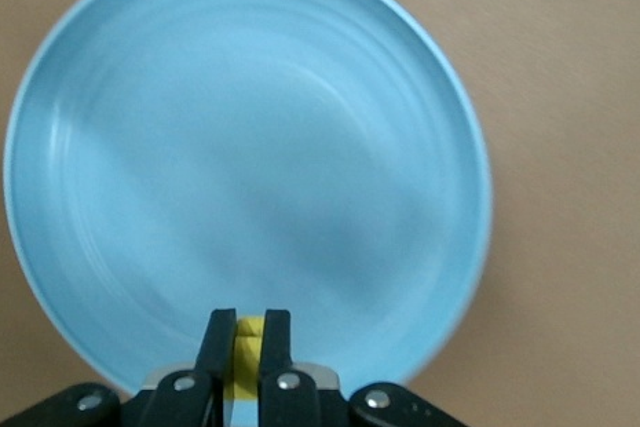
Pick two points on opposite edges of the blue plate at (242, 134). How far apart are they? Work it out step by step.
Real size ≈ 19.3 cm
Edge pixels: (4, 166), (487, 166)
Size in pixels = 487 - 4 = 483 px
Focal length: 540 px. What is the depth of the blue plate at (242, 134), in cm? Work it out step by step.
Depth = focal length * real size / size in pixels = 540 * 19.3 / 483 = 21.6 cm
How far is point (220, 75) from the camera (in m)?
0.225
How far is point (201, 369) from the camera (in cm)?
12.5
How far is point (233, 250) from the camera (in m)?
0.236
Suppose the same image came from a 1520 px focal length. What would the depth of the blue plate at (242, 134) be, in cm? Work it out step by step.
Depth = focal length * real size / size in pixels = 1520 * 19.3 / 483 = 60.7 cm
